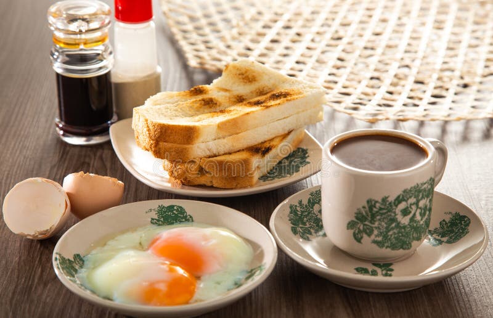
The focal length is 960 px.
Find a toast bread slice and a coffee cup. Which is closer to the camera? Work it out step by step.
Toast bread slice: at (224, 106), depth ≈ 74.8 cm
Coffee cup: at (379, 191), depth ≈ 56.2 cm
Depths: 56.2 < 74.8
Closer to the camera: coffee cup
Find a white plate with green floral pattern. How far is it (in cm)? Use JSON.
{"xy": [370, 276], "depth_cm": 55.7}
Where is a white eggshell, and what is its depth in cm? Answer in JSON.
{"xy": [92, 193], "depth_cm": 63.6}
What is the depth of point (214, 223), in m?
0.61
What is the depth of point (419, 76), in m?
0.89
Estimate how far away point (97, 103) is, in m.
0.76
